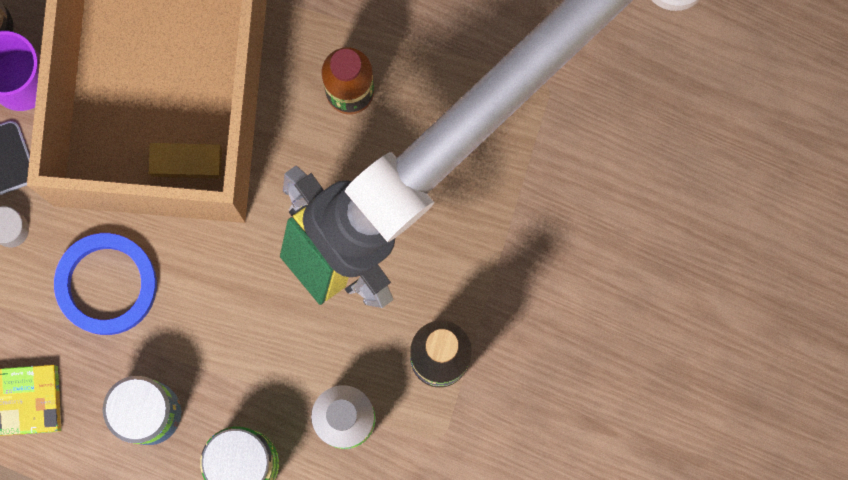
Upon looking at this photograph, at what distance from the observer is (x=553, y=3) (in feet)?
8.12

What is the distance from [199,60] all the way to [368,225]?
0.48 m

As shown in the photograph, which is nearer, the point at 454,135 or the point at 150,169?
the point at 454,135

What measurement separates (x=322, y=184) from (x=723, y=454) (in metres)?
0.50

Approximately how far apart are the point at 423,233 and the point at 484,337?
125mm

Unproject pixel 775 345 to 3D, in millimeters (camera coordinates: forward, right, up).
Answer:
(2437, 364, -109)

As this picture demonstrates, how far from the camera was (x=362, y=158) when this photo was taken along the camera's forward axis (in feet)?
8.06

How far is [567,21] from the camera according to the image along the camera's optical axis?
6.561 ft

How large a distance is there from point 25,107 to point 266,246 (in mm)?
288

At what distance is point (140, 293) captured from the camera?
241.6 centimetres

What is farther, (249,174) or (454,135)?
(249,174)

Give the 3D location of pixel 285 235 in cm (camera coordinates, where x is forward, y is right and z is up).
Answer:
(226.5, -13.3, 0.4)

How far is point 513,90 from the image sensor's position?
2001 mm

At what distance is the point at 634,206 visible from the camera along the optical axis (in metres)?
2.45

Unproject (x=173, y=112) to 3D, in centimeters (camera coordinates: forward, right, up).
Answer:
(245.7, -26.1, 13.3)

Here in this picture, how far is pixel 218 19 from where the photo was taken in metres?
2.47

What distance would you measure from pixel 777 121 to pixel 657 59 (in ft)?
0.46

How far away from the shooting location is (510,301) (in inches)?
96.10

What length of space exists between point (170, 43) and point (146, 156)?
122mm

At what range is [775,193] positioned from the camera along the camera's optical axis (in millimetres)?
2454
